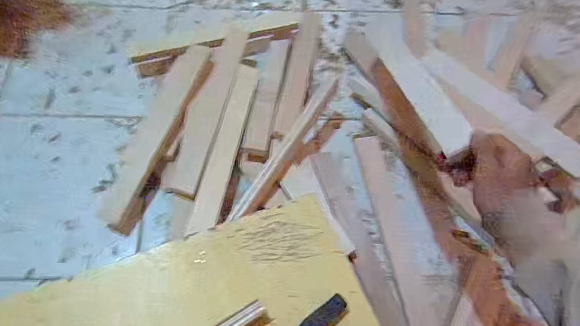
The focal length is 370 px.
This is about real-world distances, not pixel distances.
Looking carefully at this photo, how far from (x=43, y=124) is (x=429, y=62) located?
0.731m

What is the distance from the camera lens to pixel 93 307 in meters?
0.398

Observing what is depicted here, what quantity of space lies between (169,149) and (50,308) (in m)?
0.295

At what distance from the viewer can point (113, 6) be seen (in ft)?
2.660

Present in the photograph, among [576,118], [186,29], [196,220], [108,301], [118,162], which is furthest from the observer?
[186,29]

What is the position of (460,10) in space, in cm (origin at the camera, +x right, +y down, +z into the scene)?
(37.8, -33.8, 88.2)

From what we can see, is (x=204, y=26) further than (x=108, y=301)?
Yes

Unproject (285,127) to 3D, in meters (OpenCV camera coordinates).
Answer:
(-0.009, -0.060, 0.650)

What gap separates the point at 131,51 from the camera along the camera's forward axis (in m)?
0.751

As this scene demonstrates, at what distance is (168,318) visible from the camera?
0.409 meters

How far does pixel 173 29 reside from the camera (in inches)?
31.23

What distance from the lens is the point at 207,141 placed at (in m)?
0.620

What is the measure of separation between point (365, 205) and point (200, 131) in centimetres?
30.6

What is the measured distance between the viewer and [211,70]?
66.3 cm

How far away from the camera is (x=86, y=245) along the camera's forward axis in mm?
545

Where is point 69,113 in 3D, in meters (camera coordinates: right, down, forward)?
(-0.412, -0.091, 0.661)

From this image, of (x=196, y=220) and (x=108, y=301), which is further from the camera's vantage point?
(x=196, y=220)

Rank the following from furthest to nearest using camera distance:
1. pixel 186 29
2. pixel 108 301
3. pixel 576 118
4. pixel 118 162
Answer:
1. pixel 186 29
2. pixel 576 118
3. pixel 118 162
4. pixel 108 301

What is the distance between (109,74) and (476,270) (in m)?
0.742

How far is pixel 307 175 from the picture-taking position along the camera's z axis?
631 millimetres

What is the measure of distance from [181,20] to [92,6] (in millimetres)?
202

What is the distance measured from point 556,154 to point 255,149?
1.485ft

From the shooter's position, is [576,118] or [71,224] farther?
[576,118]
